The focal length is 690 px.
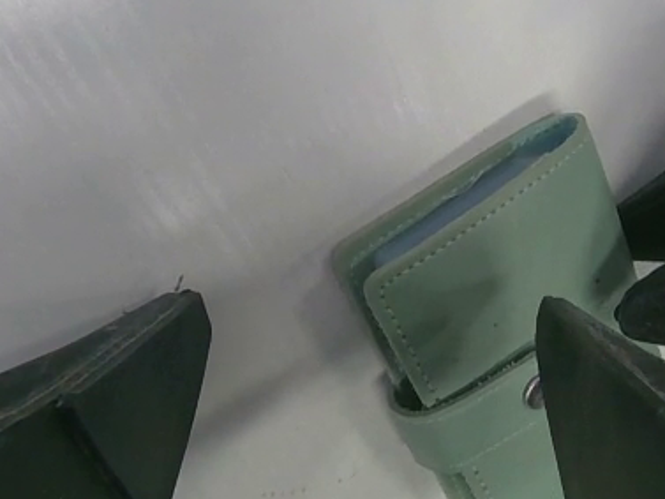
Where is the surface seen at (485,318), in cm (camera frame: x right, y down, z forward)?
(3.7, 1.6, 16.3)

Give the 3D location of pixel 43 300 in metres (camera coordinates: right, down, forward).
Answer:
(-0.057, 0.010, 0.141)

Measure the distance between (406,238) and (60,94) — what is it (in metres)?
0.079

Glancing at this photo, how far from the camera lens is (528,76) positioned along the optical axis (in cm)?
17.5

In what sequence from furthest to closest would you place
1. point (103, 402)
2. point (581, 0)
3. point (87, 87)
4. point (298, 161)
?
point (581, 0) → point (298, 161) → point (87, 87) → point (103, 402)

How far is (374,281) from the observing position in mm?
154

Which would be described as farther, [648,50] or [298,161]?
[648,50]

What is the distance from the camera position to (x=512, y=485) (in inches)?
7.18

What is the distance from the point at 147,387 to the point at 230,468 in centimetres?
5.7

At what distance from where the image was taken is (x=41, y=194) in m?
0.136

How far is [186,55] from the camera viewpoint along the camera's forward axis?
14.0cm

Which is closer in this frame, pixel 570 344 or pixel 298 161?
pixel 570 344

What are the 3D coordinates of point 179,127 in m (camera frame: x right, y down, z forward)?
(-0.031, -0.025, 0.143)

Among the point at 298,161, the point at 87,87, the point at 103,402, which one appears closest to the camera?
the point at 103,402

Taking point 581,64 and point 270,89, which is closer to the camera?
point 270,89

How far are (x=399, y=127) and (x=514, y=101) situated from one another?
3.4 cm

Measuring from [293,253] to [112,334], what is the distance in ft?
0.176

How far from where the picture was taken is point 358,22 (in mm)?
153

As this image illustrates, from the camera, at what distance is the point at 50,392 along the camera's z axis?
0.092m

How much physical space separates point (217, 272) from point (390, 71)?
0.199ft

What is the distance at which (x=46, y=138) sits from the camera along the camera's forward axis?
0.439ft

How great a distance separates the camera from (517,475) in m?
0.181

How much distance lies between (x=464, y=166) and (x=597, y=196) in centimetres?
3.4
